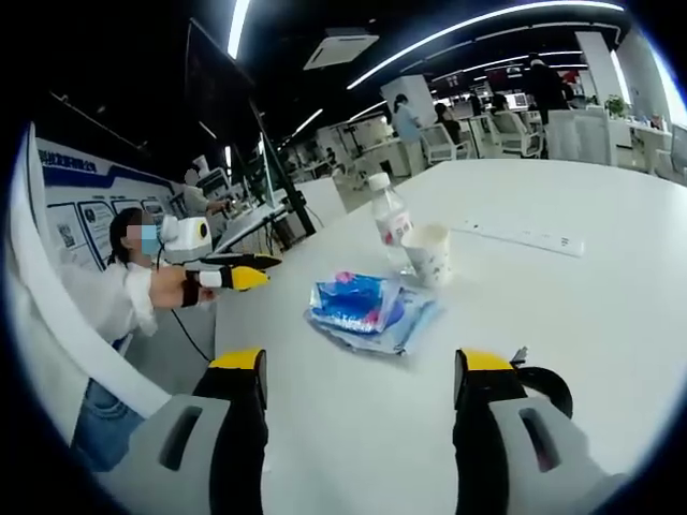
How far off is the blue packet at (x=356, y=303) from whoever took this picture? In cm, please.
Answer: About 33.0cm
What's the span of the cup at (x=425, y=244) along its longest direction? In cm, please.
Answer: About 9.5cm
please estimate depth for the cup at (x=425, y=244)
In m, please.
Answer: About 0.314m
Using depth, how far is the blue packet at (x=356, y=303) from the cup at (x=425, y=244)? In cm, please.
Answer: About 13.2cm
